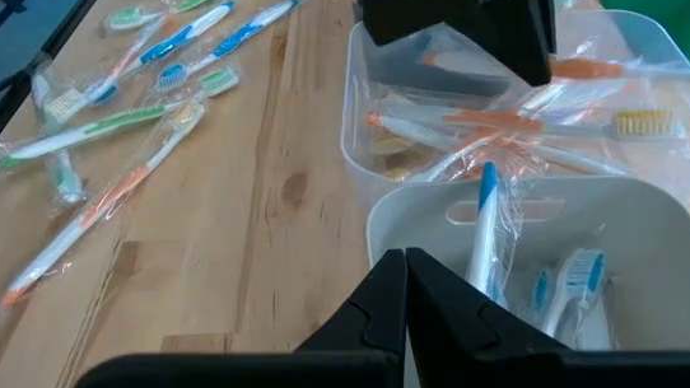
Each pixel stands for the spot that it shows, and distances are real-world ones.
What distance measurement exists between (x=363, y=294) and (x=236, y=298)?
0.188 m

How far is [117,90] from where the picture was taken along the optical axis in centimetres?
37.0

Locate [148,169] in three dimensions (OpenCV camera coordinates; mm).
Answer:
(-144, -18, 311)

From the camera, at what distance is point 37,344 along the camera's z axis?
239 millimetres

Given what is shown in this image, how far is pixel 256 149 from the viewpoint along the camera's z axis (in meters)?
0.319

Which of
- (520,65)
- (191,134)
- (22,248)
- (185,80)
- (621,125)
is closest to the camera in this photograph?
(621,125)

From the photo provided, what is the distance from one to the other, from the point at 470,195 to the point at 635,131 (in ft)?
0.314

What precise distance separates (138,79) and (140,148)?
0.090 metres

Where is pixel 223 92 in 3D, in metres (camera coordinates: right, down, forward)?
(-0.105, -0.088, 0.364)

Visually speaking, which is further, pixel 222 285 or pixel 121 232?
pixel 121 232

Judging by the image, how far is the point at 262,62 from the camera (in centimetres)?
38.6

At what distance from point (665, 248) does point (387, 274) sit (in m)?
0.161

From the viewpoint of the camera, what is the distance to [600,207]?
0.191 meters

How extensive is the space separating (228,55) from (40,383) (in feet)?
0.958

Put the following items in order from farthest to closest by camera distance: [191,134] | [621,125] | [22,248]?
[191,134], [22,248], [621,125]

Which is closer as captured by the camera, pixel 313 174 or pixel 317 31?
pixel 313 174

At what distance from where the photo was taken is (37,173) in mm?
320

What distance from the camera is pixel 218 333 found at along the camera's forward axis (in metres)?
0.234

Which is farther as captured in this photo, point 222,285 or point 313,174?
point 313,174

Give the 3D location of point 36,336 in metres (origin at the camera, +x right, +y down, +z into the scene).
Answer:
(-0.174, 0.081, 0.243)

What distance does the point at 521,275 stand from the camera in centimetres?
22.6

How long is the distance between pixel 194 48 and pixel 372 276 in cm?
38.5

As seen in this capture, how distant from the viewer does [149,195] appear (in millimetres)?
298
